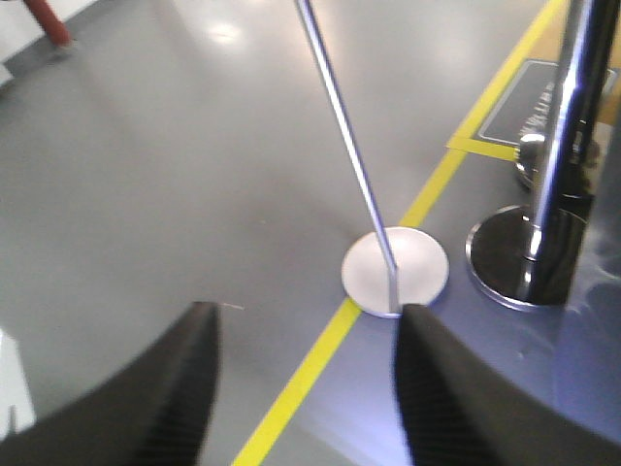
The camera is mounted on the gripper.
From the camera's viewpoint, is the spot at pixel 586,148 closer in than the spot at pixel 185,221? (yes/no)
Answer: Yes
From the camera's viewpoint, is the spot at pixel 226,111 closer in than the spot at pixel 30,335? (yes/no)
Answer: No
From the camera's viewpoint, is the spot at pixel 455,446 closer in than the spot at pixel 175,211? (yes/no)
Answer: Yes
